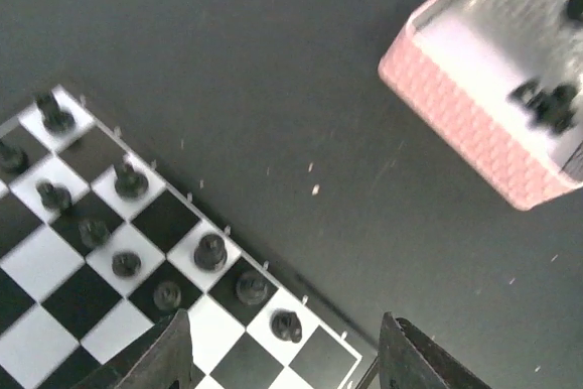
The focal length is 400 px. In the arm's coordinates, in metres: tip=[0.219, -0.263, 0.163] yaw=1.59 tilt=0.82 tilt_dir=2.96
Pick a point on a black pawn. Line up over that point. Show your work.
Black pawn: at (209, 255)
Going straight down, the gripper lands at: (238, 343)
Error right in the picture: about -0.019 m
Error up in the picture: about 0.046 m
Picture right, in the arm's axes = (cos(yaw), sin(yaw)) = (cos(1.59), sin(1.59)) = (-0.019, 1.000)
Picture up, in the arm's axes = (-sin(yaw), cos(yaw)) = (-1.000, -0.019)
Move = error right * picture right + error up * picture up = -0.019 * (-0.019, 1.000) + 0.046 * (-1.000, -0.019) = (-0.046, -0.020) m
Target = tip + move = (0.219, -0.263) + (-0.046, -0.020) = (0.173, -0.283) m
Distance to move = sqrt((-0.046)^2 + (-0.020)^2) = 0.050 m
Lined up before the move (within 0.02 m)? 0.050 >= 0.02, so no
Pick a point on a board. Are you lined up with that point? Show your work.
Board: at (48, 312)
Going straight down, the gripper lands at: (238, 343)
Error right in the picture: about -0.103 m
Error up in the picture: about 0.014 m
Picture right, in the arm's axes = (cos(yaw), sin(yaw)) = (cos(1.59), sin(1.59)) = (-0.019, 1.000)
Picture up, in the arm's axes = (-sin(yaw), cos(yaw)) = (-1.000, -0.019)
Move = error right * picture right + error up * picture up = -0.103 * (-0.019, 1.000) + 0.014 * (-1.000, -0.019) = (-0.012, -0.103) m
Target = tip + move = (0.219, -0.263) + (-0.012, -0.103) = (0.207, -0.366) m
Distance to move = sqrt((-0.012)^2 + (-0.103)^2) = 0.104 m
Lined up (within 0.02 m)? 0.104 >= 0.02, so no
